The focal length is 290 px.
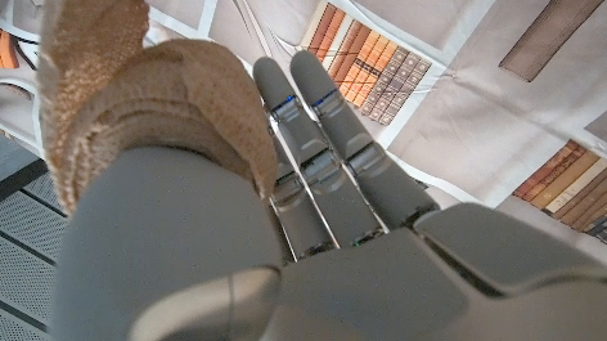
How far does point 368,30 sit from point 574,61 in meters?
0.269

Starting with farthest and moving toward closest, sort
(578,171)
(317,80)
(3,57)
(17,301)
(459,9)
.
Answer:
(17,301), (3,57), (578,171), (459,9), (317,80)

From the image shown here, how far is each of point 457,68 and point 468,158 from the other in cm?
14.0

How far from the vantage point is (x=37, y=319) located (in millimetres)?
987

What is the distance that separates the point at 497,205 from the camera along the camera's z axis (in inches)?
20.86

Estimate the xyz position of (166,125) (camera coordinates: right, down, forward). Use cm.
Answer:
(-3.3, -1.0, 6.6)

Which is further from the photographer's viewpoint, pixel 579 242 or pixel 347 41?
pixel 579 242

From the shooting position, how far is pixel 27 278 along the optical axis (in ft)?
3.429

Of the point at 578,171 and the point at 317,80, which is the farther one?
the point at 578,171

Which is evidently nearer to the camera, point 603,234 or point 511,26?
point 511,26

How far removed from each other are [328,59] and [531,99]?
29.5 cm

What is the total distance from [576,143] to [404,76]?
0.874 ft

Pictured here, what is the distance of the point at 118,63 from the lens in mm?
65

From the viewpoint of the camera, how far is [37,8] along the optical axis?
0.465 m

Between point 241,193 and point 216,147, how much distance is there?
0.014 metres

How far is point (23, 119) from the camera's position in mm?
642

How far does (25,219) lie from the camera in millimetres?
1172

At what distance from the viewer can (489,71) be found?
1.439ft

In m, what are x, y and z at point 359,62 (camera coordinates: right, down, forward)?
(0.084, -0.154, 0.460)

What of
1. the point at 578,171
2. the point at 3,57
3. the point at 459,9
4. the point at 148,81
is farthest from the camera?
the point at 3,57

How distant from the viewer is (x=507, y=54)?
0.427 meters

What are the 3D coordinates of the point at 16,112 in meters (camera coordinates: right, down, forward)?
(-0.702, -0.130, 0.637)

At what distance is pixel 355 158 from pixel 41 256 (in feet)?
5.122
